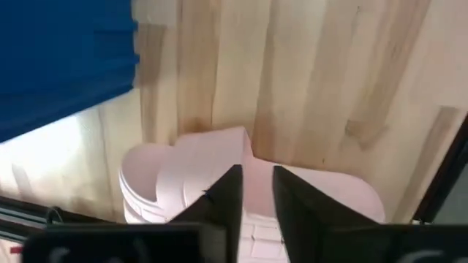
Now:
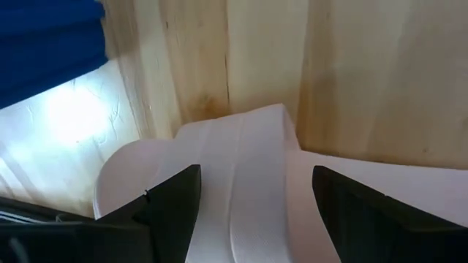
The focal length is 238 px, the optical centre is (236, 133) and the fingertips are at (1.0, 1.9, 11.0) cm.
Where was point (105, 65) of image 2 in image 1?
[130, 90]
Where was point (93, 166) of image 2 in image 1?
[95, 164]
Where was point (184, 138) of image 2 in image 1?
[182, 145]
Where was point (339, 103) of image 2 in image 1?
[276, 128]
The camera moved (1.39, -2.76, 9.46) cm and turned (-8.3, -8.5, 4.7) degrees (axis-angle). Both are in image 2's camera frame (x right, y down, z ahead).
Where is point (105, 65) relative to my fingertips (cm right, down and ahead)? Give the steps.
Same point in image 1: (130, 90)
Lens distortion: small
With the camera's turn undone = (130, 90) rotated by (8.3, 8.5, -4.7) degrees = (163, 64)
Shift in x = 163 - 105 = 58 px
Pixels from centre = 163 - 236 = -73 px
Depth = (focal length * move right - pixels from centre * move ahead) / shift = (238 * 1.39 - (-73) * 9.46) / 58 = (330.82 - (-690.58)) / 58 = 1021.4 / 58 = 17.6 cm
Right of the camera = (x - centre x) * depth / focal length = (105 - 236) * 17.6 / 238 = -9.7 cm
Down from the camera = (y - centre y) * depth / focal length = (65 - 133) * 17.6 / 238 = -5.0 cm
Offset = (right, down, depth) - fingertips = (-9.7, -5.0, 17.6) - (1.0, 1.9, 11.0) = (-10.7, -6.9, 6.6) cm
Would closing now pinch that exact spot? no
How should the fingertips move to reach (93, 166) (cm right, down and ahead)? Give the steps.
Same point in image 1: (95, 164)
Lens distortion: small
With the camera's turn undone = (95, 164) rotated by (8.3, 8.5, -4.7) degrees = (142, 138)
Shift in x = 142 - 93 = 49 px
Pixels from centre = 142 - 236 = -94 px
Depth = (focal length * move right - pixels from centre * move ahead) / shift = (238 * 1.39 - (-94) * 9.46) / 49 = (330.82 - (-889.24)) / 49 = 1220.06 / 49 = 24.9 cm
Right of the camera = (x - centre x) * depth / focal length = (93 - 236) * 24.9 / 238 = -15.0 cm
Down from the camera = (y - centre y) * depth / focal length = (166 - 133) * 24.9 / 238 = 3.5 cm
Offset = (right, down, depth) - fingertips = (-15.0, 3.5, 24.9) - (1.0, 1.9, 11.0) = (-16.0, 1.6, 13.9) cm
Would closing now pinch that exact spot? no
